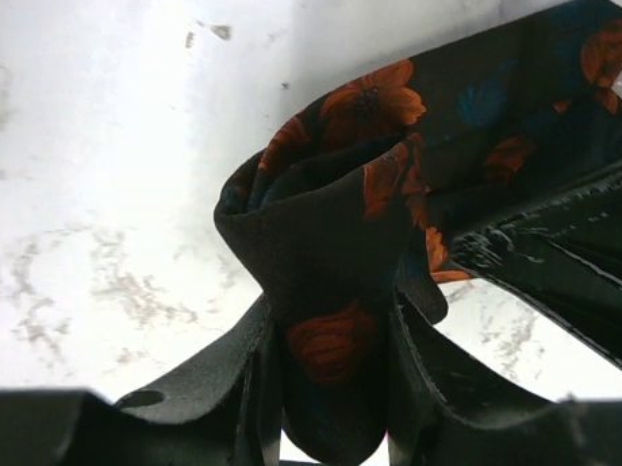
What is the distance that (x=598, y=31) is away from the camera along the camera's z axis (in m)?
0.18

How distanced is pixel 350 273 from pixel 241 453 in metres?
0.06

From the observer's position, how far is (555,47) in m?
0.18

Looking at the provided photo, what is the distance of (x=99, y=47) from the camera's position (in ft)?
0.59

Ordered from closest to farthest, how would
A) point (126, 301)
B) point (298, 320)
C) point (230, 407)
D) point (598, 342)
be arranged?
point (230, 407) < point (298, 320) < point (598, 342) < point (126, 301)

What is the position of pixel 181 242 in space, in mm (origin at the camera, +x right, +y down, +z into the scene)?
(-50, 4, 207)

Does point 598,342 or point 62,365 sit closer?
point 598,342

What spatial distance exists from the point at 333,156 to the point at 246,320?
61mm

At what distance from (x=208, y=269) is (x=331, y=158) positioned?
0.273 feet

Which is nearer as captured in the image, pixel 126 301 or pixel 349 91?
pixel 349 91

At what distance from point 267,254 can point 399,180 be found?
0.04 metres

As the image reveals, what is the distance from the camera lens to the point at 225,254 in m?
0.21

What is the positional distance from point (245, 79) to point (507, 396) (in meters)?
0.15

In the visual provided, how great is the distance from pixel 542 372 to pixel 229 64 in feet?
0.63

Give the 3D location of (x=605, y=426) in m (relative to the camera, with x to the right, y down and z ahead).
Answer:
(0.018, 0.012, 0.031)

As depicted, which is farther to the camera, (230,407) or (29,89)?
(29,89)

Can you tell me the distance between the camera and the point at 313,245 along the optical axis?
11.7cm

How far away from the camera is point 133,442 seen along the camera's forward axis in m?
0.04

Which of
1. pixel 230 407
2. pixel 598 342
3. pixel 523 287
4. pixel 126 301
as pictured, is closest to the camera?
pixel 230 407

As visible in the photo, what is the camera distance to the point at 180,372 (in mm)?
89

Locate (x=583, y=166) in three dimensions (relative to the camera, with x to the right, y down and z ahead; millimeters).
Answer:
(103, -25, 193)

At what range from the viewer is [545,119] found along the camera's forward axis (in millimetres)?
192

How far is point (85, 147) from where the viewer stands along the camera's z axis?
0.19 m
